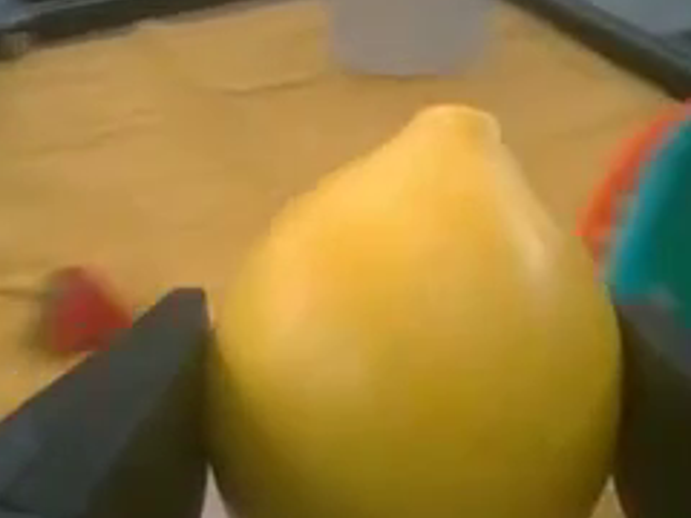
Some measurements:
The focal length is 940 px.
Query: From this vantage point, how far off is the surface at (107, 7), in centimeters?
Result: Looks like 61.8 cm.
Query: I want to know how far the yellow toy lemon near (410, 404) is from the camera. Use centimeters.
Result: The depth is 8.5 cm.
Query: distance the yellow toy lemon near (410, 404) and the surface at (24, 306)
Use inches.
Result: roughly 12.9 in
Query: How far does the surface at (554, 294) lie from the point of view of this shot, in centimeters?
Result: Its depth is about 9.0 cm.
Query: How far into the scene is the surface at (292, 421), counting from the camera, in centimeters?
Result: 8.8 cm or so.
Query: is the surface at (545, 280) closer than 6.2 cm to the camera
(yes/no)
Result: no
